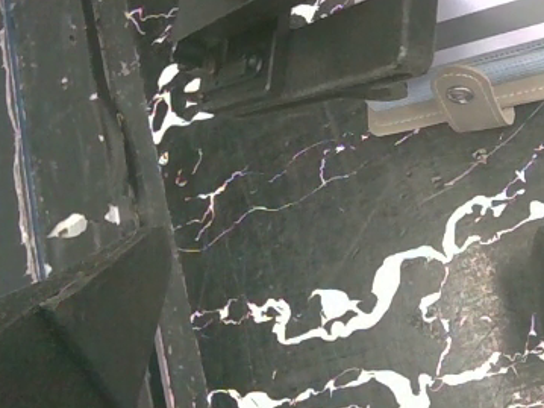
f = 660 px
Q1. How far away from the viewer does point (506, 355) sit? A rough figure will do.
A1. Approx. 25 centimetres.

Q2. How far away from the viewer does point (409, 103) sit? A rough figure will do.
A2. Approx. 27 centimetres.

Q3. How far away from the viewer does point (73, 138) sit? A rough figure will do.
A3. Approx. 40 centimetres.

Q4. How far away from the viewer does point (308, 58) sit? A rough figure will do.
A4. Approx. 18 centimetres.

Q5. How far away from the viewer does point (73, 343) sit? A rough figure will do.
A5. Approx. 11 centimetres.

